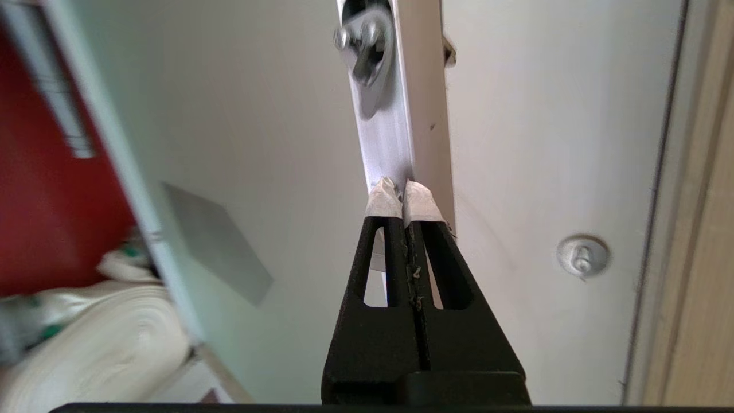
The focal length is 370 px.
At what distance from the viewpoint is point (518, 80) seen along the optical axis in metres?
0.338

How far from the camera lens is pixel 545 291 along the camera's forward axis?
416 millimetres

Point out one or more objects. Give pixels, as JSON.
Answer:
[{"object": "latch", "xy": [364, 42]}]

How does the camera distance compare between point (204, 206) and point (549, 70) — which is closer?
point (549, 70)

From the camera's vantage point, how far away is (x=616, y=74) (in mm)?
309

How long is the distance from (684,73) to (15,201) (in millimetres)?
844

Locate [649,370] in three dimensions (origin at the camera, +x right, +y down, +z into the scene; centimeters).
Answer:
(31.8, 18.6, 41.0)

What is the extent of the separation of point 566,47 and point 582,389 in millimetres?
403

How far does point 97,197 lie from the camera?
65.1cm

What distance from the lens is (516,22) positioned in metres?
0.319

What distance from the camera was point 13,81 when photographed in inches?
20.87

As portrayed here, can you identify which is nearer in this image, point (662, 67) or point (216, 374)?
point (662, 67)

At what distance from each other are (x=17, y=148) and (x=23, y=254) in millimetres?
165

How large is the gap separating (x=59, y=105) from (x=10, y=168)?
124 millimetres

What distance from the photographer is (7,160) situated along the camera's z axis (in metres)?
0.539

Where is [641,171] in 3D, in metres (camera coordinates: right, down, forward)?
(0.250, -0.032, 0.332)

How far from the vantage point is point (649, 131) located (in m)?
0.317

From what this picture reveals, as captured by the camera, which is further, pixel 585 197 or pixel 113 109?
pixel 113 109
